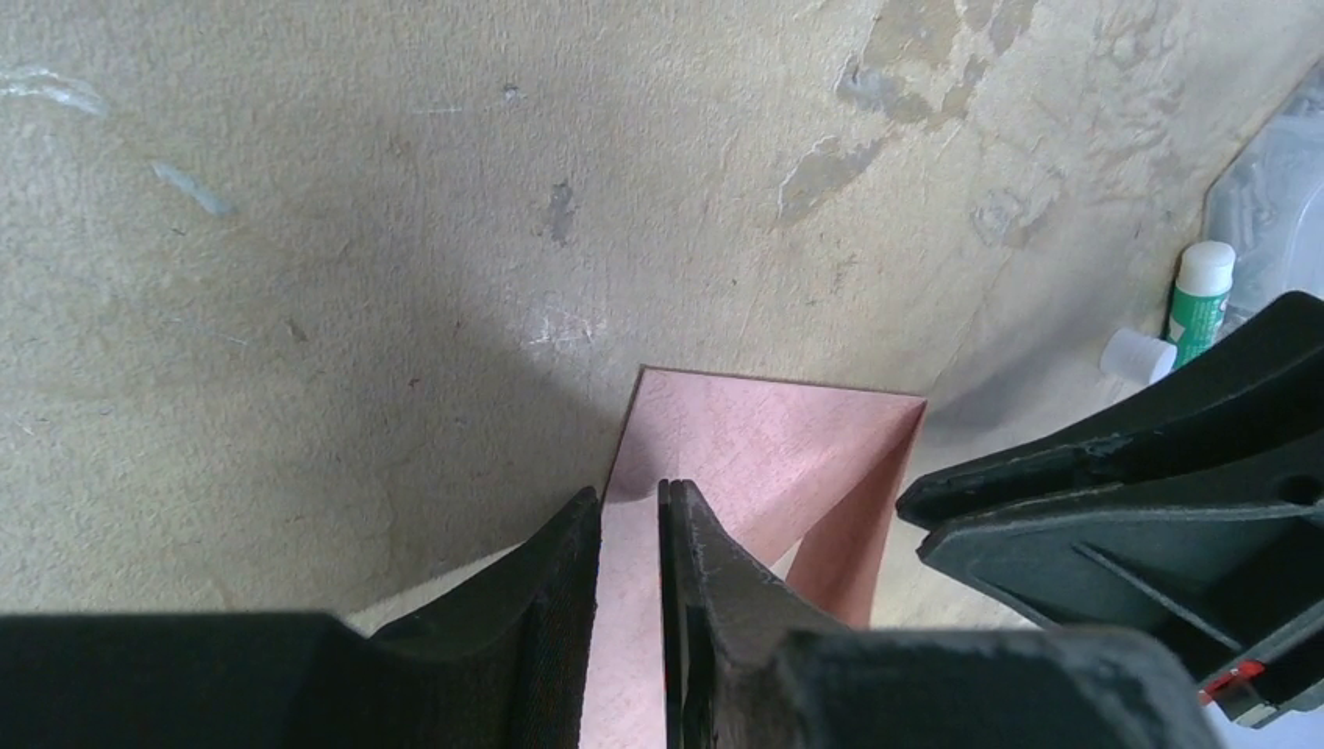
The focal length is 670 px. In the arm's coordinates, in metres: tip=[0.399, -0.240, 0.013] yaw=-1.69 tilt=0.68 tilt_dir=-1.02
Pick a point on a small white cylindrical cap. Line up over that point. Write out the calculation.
Small white cylindrical cap: at (1210, 256)
Going straight down, the gripper lands at: (624, 478)
Error right in the image ~ 0.281 m
Error up in the image ~ 0.016 m
Image right, in the arm's axes = (cos(yaw), sin(yaw)) = (cos(-1.69), sin(-1.69)) = (-0.119, -0.993)
Image up, in the arm's axes = (-sin(yaw), cos(yaw)) = (0.993, -0.119)
Move = error right * image right + error up * image up = 0.281 * (-0.119, -0.993) + 0.016 * (0.993, -0.119) = (-0.018, -0.281) m
Goal = tip + move = (0.399, -0.240) + (-0.018, -0.281) = (0.381, -0.521) m
Length of the move = sqrt((-0.018)**2 + (-0.281)**2) = 0.282 m
Lined up before the move (within 0.02 m)? 0.282 >= 0.02, so no
